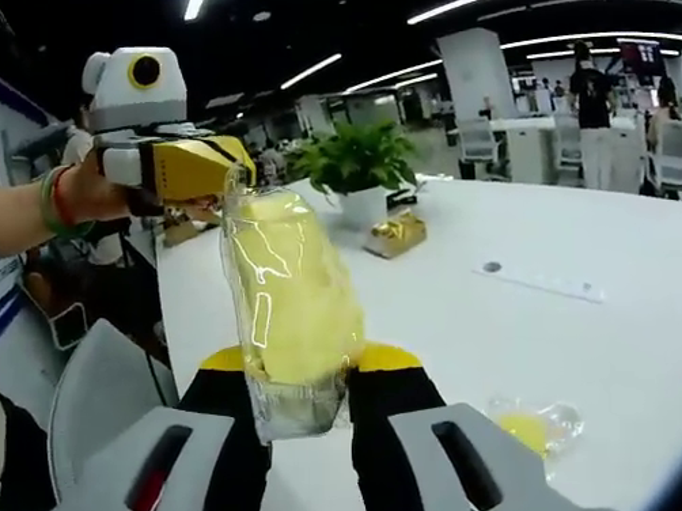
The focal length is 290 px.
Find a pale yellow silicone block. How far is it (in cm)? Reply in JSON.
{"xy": [285, 296], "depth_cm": 9.2}
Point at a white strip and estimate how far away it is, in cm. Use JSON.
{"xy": [328, 61], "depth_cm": 505.5}
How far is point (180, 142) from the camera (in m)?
0.124
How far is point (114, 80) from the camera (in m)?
0.151
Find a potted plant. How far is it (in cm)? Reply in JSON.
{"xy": [360, 163], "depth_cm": 78.6}
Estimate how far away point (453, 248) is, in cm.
62.0
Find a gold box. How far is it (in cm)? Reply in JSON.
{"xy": [394, 235], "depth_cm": 65.6}
